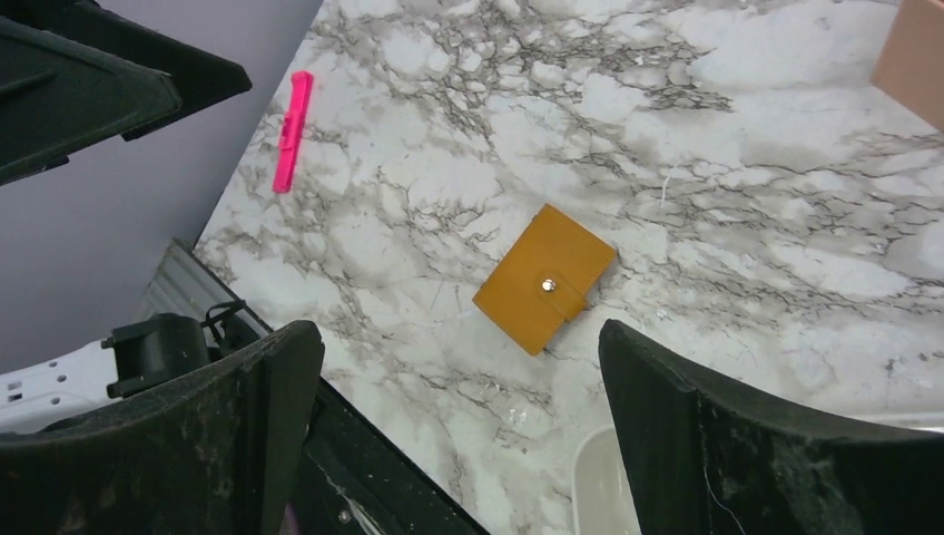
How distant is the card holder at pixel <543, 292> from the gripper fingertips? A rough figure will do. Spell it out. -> twenty-four centimetres
